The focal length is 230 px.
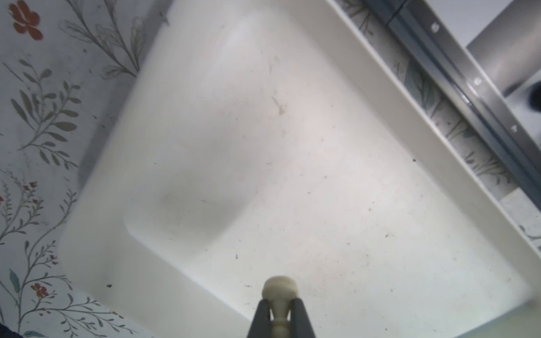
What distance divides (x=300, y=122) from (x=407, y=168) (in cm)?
6.3

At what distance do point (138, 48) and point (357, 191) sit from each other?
0.138 meters

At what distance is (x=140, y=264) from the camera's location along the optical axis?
0.542 feet

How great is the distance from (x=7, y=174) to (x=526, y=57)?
29.3 cm

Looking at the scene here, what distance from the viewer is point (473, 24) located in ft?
0.280

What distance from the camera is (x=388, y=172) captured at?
0.417 feet

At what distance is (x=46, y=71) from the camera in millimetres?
137

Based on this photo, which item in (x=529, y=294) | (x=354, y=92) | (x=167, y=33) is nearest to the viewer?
(x=167, y=33)

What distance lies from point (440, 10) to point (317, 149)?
7.2cm

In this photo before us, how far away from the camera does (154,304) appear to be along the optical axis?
0.509 feet

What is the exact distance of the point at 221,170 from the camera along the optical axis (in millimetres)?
141

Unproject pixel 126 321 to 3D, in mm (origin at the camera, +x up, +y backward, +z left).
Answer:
(-133, -215, 133)

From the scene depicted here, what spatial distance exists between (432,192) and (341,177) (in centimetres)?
5.1

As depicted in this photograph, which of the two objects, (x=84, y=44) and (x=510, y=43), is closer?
(x=510, y=43)

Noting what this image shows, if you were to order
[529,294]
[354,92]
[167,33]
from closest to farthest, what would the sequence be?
[167,33], [354,92], [529,294]

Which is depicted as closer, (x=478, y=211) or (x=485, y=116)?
(x=485, y=116)

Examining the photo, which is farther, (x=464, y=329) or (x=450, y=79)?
(x=464, y=329)

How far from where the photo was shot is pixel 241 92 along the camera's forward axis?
0.403ft

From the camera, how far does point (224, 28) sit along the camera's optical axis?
10.6 centimetres

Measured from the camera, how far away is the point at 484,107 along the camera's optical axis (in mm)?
94

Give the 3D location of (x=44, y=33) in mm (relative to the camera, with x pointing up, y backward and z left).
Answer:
(66, -129, 118)

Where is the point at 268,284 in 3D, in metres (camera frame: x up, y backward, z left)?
(-0.045, -0.094, 0.001)

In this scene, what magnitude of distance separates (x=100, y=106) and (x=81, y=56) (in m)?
0.024
